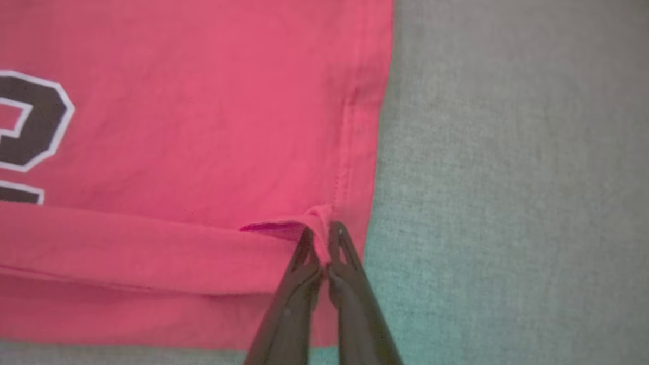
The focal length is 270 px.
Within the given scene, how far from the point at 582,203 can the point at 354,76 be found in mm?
144

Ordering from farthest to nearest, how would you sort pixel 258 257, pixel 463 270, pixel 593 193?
pixel 593 193 → pixel 463 270 → pixel 258 257

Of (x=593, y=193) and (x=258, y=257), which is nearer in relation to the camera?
(x=258, y=257)

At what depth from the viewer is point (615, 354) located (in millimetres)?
131

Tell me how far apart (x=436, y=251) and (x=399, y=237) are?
0.02 metres

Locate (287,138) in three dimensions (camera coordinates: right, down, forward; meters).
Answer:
(-0.017, -0.020, 0.125)

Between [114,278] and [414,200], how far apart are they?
0.13 m

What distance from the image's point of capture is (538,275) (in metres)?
0.13

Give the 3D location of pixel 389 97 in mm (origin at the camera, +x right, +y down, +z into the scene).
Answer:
(33, -43, 142)

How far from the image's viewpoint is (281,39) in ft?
0.45

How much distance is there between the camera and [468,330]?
0.12 m

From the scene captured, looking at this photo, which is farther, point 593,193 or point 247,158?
point 593,193

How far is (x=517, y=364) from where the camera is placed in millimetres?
122

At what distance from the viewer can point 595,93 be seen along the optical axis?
166 millimetres

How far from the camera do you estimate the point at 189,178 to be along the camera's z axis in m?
0.12

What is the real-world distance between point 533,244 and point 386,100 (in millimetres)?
107

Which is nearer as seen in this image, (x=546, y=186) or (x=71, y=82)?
(x=71, y=82)

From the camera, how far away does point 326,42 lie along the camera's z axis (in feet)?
0.45

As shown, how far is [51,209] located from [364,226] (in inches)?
5.07

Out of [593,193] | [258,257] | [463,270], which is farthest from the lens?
[593,193]

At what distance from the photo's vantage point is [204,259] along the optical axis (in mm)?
103

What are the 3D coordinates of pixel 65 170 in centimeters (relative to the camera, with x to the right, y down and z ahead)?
(-11.0, -0.5, 11.0)

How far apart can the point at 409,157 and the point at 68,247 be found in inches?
6.00
